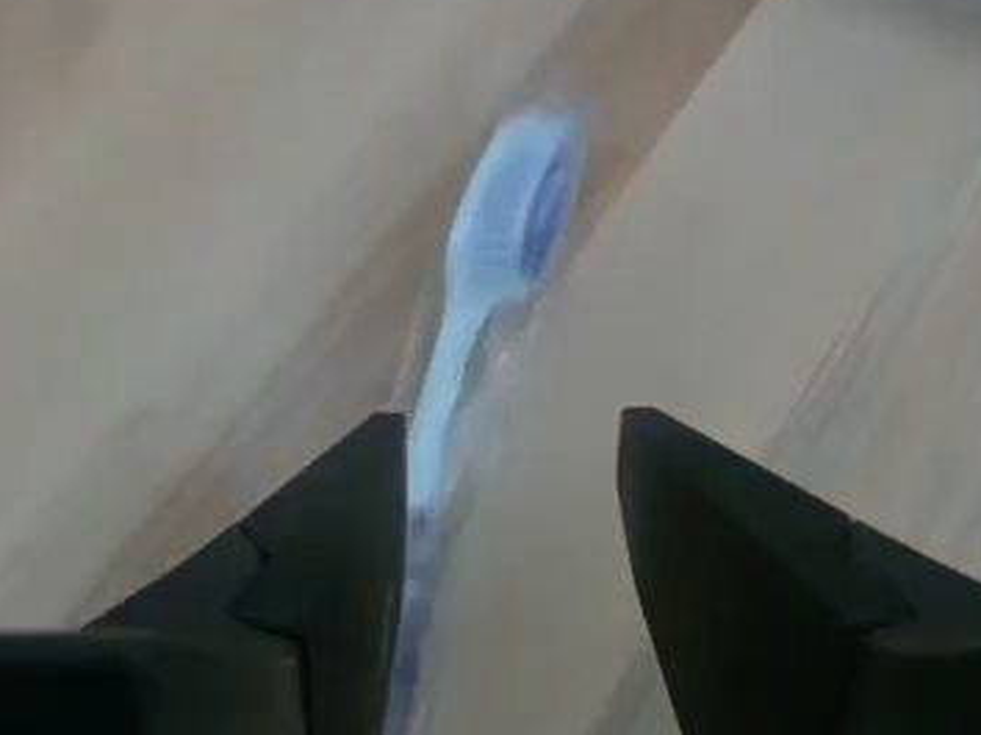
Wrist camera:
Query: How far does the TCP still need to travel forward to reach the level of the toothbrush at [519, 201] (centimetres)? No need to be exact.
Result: Approximately 5 cm
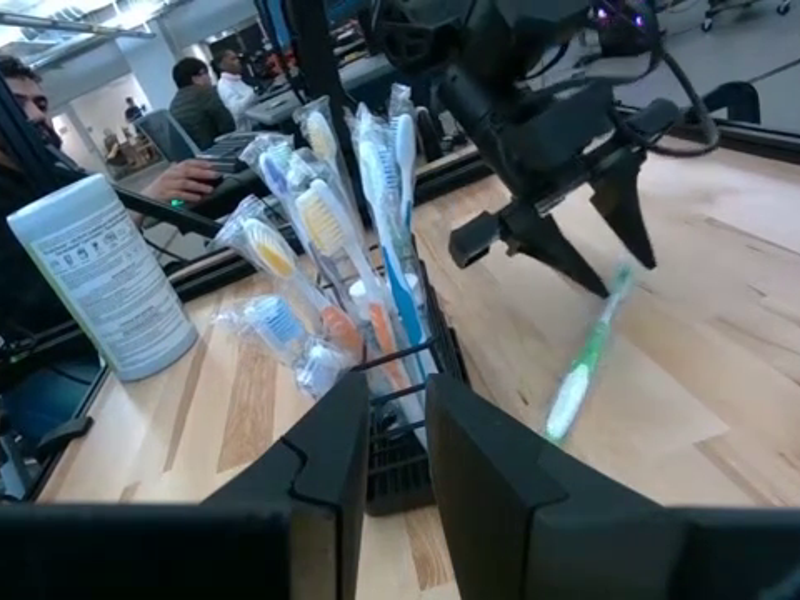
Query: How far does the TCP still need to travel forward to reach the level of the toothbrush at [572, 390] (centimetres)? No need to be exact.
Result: Approximately 19 cm
